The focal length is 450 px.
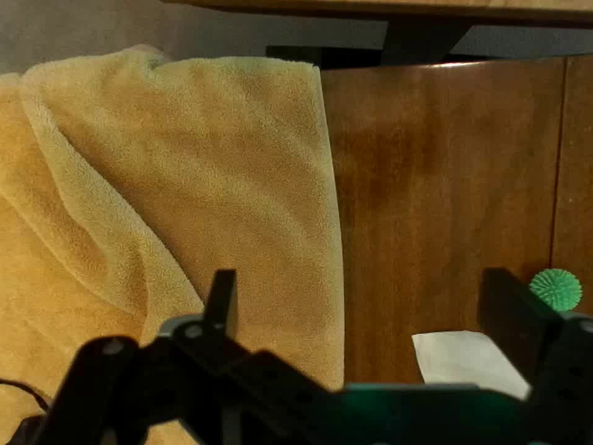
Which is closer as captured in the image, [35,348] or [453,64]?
[453,64]

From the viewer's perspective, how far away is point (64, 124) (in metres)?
0.450

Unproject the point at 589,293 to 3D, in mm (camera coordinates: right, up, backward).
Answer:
(261, -64, -417)

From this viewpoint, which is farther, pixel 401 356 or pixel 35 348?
pixel 35 348

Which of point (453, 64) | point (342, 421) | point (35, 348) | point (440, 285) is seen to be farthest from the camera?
point (35, 348)

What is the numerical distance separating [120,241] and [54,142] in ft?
0.396

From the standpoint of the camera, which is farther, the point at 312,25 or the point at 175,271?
the point at 312,25

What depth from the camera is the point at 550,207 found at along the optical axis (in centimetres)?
41.1

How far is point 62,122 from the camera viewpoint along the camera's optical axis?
450mm

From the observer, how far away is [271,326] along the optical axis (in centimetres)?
46.0

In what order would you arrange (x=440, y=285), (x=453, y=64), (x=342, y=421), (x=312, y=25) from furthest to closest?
(x=312, y=25)
(x=440, y=285)
(x=453, y=64)
(x=342, y=421)

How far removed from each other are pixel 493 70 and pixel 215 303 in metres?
0.365

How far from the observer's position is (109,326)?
475 millimetres

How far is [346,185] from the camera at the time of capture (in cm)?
43.3

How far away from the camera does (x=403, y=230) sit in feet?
1.418

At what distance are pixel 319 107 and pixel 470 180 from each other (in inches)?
5.98

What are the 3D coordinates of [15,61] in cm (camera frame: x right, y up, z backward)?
(-76.5, 43.8, -120.2)

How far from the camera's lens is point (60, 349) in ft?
1.625

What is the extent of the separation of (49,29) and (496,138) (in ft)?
3.975

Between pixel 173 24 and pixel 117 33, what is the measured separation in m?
0.157

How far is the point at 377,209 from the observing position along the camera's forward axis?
17.04 inches

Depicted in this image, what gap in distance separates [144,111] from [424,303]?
0.331m

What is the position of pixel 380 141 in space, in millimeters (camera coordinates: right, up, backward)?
(77, 74, -423)
